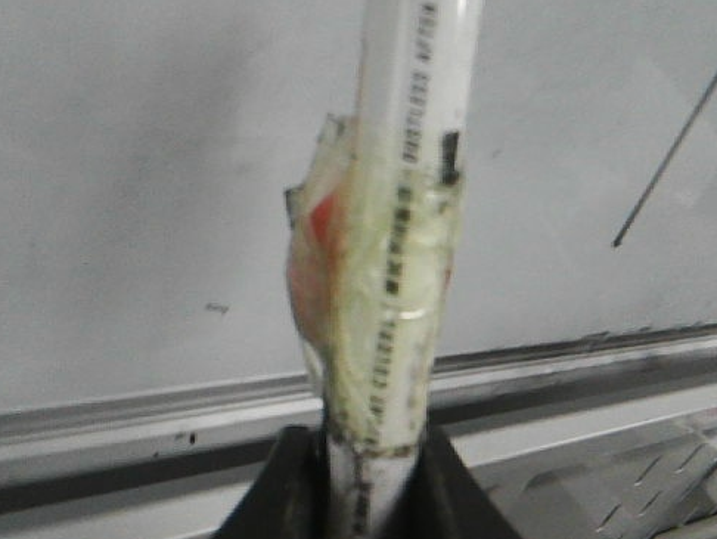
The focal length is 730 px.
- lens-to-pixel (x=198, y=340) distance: 160 mm
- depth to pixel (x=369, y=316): 93 mm
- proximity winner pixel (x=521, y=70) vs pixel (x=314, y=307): Pixel (x=314, y=307)
